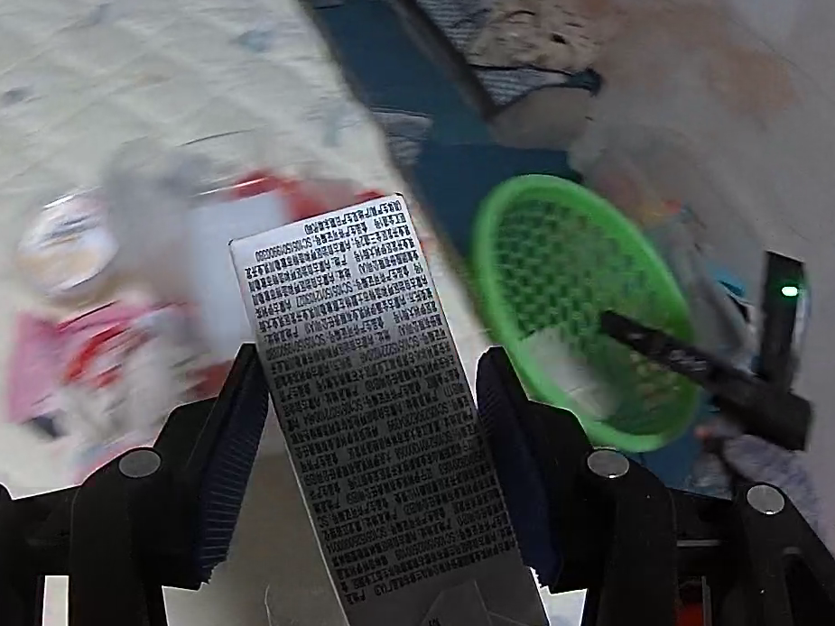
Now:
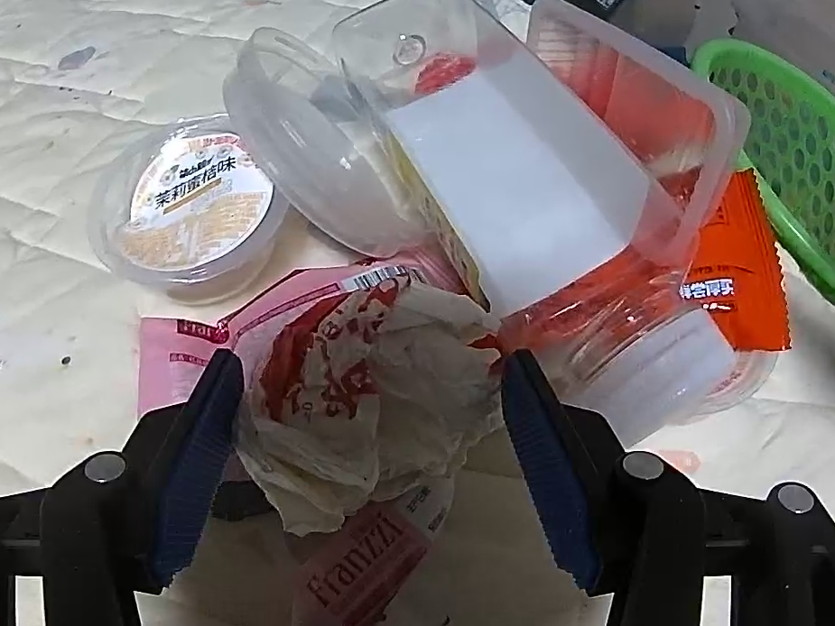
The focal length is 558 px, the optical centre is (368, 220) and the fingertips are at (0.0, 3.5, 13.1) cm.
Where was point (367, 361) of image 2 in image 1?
[118, 369]
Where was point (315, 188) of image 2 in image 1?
[140, 255]
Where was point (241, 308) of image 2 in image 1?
[77, 318]
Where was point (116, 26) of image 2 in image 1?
[48, 73]
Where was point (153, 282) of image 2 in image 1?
[31, 288]
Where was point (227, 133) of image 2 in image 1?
[99, 200]
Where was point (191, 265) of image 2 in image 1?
[55, 285]
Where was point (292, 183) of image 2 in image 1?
[129, 247]
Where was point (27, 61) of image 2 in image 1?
out of view
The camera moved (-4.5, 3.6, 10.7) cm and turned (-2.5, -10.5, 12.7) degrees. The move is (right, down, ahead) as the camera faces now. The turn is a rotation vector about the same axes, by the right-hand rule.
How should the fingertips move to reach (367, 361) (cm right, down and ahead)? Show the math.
Match in image 1: (118, 369)
Lens distortion: too large to triangulate
Depth by eye ≈ 10.9 cm
Right of the camera = (x − centre x) × depth / focal length = (367 − 368) × 10.9 / 558 = 0.0 cm
Down from the camera = (y − centre y) × depth / focal length = (361 − 220) × 10.9 / 558 = 2.8 cm
From the fingertips = (right, down, depth) − fingertips = (0.0, 2.8, 10.9) − (0.0, 3.5, 13.1) = (0.0, -0.7, -2.2) cm
Between the fingers? maybe
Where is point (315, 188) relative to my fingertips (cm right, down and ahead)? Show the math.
Match in image 1: (140, 255)
Lens distortion: too large to triangulate
Depth by eye ≈ 15.8 cm
Right of the camera = (x − centre x) × depth / focal length = (315 − 368) × 15.8 / 558 = -1.5 cm
Down from the camera = (y − centre y) × depth / focal length = (188 − 220) × 15.8 / 558 = -0.9 cm
From the fingertips = (right, down, depth) − fingertips = (-1.5, -0.9, 15.8) − (0.0, 3.5, 13.1) = (-1.5, -4.4, 2.7) cm
Between the fingers? no
